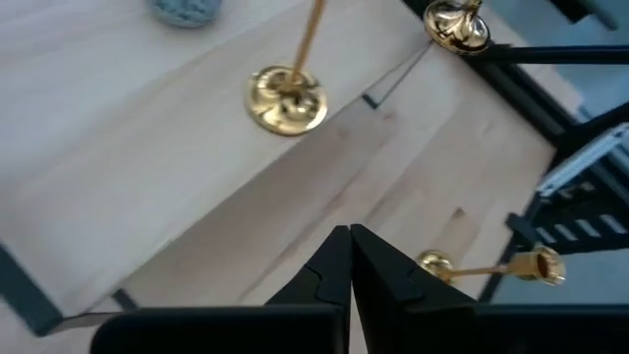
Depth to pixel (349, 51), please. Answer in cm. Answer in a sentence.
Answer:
Measured from the camera, pixel (349, 51) is 30 cm away.
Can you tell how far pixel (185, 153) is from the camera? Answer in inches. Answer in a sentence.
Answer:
The depth of pixel (185, 153) is 9 in.
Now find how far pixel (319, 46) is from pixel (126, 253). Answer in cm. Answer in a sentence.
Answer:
Pixel (126, 253) and pixel (319, 46) are 23 cm apart.
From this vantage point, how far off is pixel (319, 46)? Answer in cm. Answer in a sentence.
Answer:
Relative to the camera, pixel (319, 46) sits at a depth of 30 cm.
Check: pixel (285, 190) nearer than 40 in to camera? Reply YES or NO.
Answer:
YES
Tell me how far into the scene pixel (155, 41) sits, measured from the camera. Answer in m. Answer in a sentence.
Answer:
Looking through the camera, pixel (155, 41) is about 0.25 m away.
